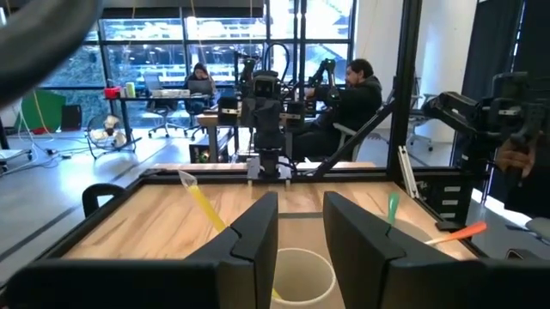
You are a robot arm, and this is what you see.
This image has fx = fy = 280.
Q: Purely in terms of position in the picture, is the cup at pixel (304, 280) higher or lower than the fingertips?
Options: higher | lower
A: lower
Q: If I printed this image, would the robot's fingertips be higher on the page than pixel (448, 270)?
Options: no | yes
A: yes
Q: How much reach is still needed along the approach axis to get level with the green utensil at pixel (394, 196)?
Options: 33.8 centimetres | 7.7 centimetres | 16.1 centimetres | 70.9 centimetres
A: 33.8 centimetres
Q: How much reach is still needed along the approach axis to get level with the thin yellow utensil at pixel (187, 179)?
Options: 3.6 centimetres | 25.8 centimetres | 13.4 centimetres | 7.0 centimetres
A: 7.0 centimetres
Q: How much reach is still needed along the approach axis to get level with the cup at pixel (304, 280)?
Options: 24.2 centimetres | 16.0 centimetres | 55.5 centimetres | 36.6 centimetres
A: 16.0 centimetres
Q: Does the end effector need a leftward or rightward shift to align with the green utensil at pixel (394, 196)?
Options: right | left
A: right
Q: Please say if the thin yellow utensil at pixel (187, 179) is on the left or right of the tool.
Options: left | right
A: left
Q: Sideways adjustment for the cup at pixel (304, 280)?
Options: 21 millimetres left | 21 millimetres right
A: 21 millimetres right
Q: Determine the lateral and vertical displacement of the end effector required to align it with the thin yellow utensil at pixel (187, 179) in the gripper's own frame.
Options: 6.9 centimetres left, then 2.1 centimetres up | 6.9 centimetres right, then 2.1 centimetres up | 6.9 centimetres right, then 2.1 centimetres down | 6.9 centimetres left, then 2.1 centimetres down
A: 6.9 centimetres left, then 2.1 centimetres down
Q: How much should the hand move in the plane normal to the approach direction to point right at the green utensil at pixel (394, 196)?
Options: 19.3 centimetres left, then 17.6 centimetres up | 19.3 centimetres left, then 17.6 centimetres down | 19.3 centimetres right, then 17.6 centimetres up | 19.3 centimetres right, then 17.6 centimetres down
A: 19.3 centimetres right, then 17.6 centimetres down
